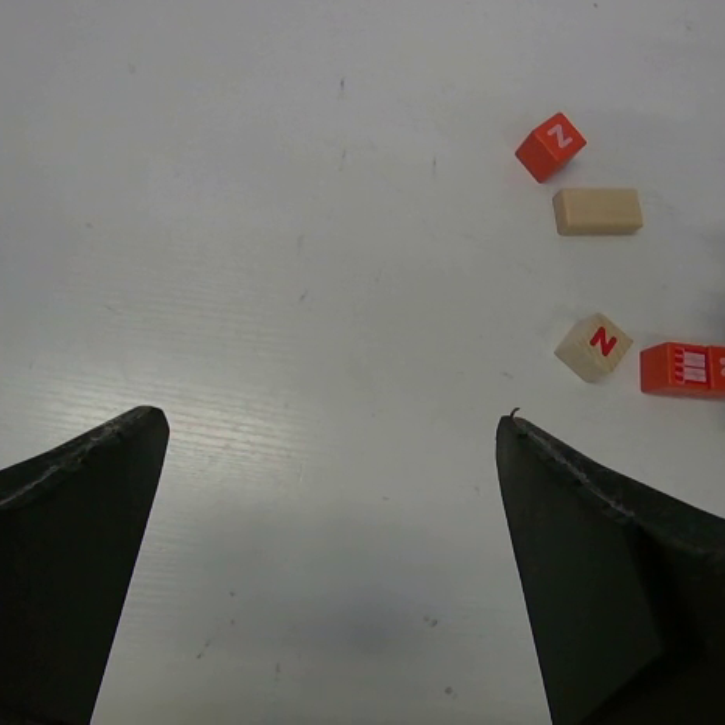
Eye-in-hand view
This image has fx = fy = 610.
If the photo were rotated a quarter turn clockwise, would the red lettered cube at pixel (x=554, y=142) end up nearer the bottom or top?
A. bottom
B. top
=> A. bottom
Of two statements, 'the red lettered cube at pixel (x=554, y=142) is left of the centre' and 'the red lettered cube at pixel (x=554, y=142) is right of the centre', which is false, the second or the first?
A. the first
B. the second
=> A. the first
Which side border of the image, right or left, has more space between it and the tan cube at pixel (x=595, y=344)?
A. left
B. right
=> A. left
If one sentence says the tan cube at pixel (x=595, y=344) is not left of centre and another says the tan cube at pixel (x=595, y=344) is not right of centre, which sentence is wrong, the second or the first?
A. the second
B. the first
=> A. the second
